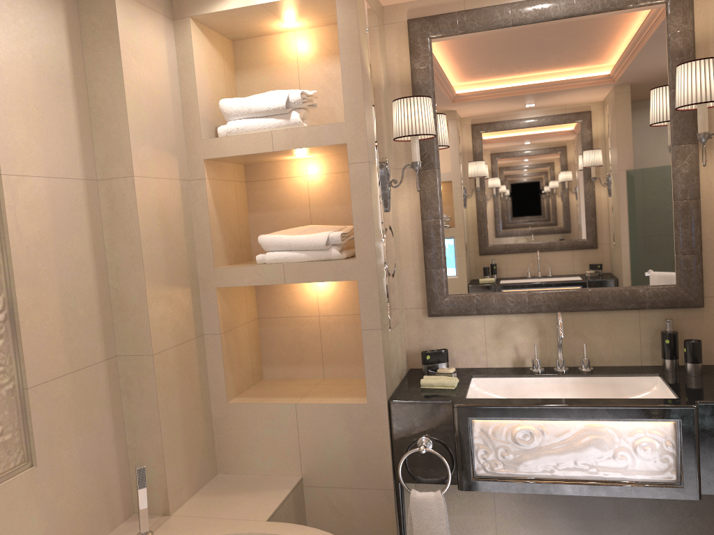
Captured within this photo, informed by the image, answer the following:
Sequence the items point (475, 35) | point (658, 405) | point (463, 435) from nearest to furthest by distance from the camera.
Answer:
point (658, 405), point (463, 435), point (475, 35)

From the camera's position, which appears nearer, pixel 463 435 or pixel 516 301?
pixel 463 435

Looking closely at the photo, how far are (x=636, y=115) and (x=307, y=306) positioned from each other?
1.62 m

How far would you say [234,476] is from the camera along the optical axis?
2.58 m

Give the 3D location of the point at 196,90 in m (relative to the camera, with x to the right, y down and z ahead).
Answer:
(-0.64, -0.71, 2.48)

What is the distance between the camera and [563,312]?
2.66 metres

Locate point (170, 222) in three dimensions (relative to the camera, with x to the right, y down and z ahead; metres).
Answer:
(-0.72, -0.17, 2.38)

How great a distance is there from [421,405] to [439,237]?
771 millimetres

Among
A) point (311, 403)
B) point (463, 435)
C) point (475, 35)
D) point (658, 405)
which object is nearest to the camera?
point (658, 405)

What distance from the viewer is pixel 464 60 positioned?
2662 mm

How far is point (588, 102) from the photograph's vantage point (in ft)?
8.37

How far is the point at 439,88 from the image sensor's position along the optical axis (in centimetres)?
270

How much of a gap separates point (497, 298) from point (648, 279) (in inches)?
24.1

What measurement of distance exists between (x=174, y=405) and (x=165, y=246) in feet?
1.97

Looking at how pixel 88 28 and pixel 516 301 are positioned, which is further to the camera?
pixel 516 301

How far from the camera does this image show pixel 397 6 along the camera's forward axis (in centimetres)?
273

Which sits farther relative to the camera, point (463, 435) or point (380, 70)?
point (380, 70)

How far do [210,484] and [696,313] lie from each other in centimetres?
211

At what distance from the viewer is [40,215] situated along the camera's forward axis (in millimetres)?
1941

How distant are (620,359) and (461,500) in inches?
37.0

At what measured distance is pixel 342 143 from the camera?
2.35 meters

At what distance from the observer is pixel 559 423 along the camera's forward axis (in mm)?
2216

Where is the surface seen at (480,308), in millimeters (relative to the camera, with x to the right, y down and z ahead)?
(546, 183, 2727)
